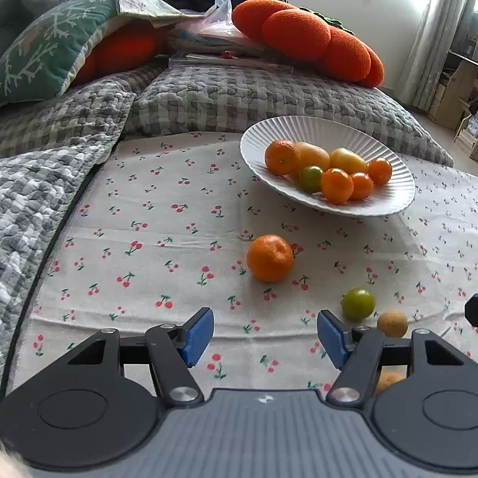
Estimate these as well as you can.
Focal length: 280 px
What depth does the camera see the loose mandarin seen at (269, 258) at? Reply in plain English.

The loose mandarin seen at (269, 258) sits about 21.2 cm away.

Give me the depth of the white ribbed plate seen at (395, 198). Reply in plain English.

Close to 27.7 cm.

Quick one: depth of the grey checked quilt seen at (236, 99)? Reply in plain English.

Roughly 36.2 cm from the viewpoint.

depth from camera for the green fruit seen at (358, 304)
Reply in plain English.

Around 20.4 cm.

How wide should I open the fingers to get around the loose mandarin seen at (269, 258)? Reply in plain English.

Maybe 3.7 cm.

